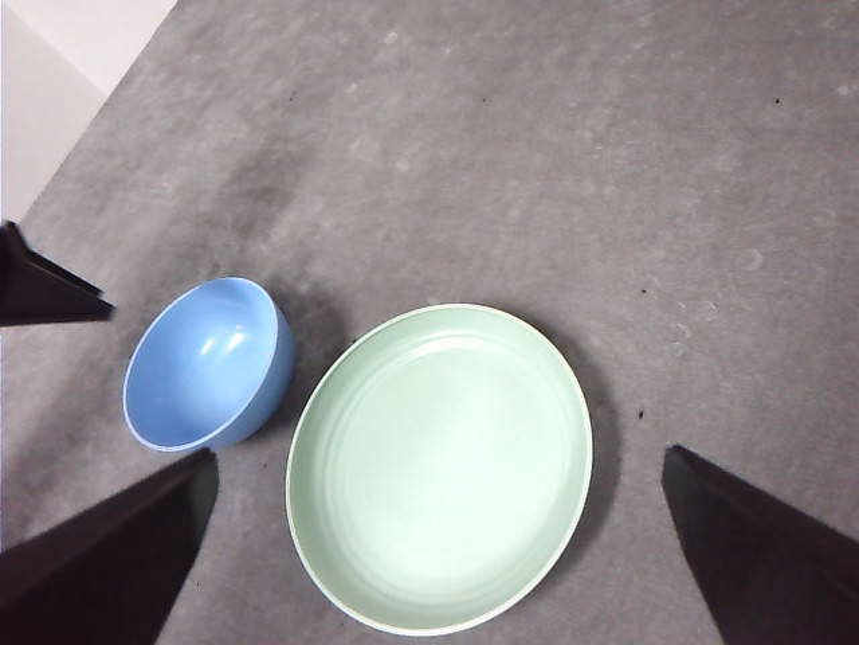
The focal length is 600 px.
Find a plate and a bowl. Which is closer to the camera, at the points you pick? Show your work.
Plate: pixel (439, 462), depth ~ 38.4 cm
Bowl: pixel (210, 368), depth ~ 48.8 cm
Depths: 38.4 < 48.8
Answer: plate
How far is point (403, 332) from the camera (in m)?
0.417
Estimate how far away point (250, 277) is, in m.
0.539
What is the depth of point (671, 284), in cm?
38.4
